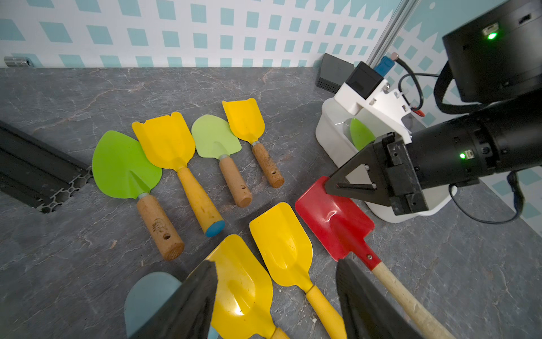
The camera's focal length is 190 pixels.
sideways offset the red shovel at (341,226) vs gripper
Answer in cm. A rough figure will do.
9 centimetres right

How much further along its pointing direction must the tool tip go to reach the level of the yellow shovel at (164,136)? Answer in cm. A rough figure will do.
22 centimetres

How far ahead of the fingertips, in the direction they point, is the red shovel at (341,226)? Answer in cm. A rough figure will do.
13 centimetres

